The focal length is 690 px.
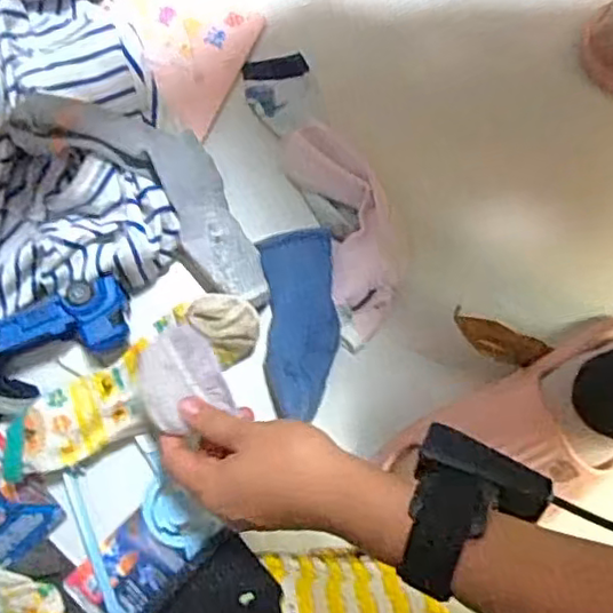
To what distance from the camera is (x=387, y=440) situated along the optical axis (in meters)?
0.539

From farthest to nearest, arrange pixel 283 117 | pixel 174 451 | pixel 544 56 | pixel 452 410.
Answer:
pixel 544 56 > pixel 283 117 > pixel 452 410 > pixel 174 451

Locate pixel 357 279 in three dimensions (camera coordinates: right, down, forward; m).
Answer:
(0.037, -0.021, 0.539)

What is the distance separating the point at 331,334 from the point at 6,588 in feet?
0.962

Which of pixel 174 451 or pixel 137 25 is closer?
pixel 174 451

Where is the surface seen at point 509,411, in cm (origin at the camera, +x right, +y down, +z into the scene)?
(13.8, 7.3, 50.7)

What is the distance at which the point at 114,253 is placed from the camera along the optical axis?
47.7cm

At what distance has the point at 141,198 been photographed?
19.34 inches

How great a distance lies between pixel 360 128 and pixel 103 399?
0.299 meters

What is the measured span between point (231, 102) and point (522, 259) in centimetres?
27.8

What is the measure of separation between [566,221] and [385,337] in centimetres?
21.3

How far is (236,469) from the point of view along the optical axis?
1.321ft

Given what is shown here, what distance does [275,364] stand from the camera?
52.5 centimetres

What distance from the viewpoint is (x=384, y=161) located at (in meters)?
0.575

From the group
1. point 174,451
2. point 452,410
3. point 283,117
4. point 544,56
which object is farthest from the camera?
point 544,56

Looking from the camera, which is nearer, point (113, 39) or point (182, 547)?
point (182, 547)

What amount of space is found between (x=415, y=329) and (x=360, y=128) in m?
0.169

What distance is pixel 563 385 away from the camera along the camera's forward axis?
51.7 cm

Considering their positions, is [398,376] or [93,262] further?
[398,376]

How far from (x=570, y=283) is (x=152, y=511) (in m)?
0.390

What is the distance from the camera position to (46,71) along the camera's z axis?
1.686ft

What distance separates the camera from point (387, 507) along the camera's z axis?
1.192 feet

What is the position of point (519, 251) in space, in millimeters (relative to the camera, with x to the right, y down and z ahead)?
(177, -48, 617)
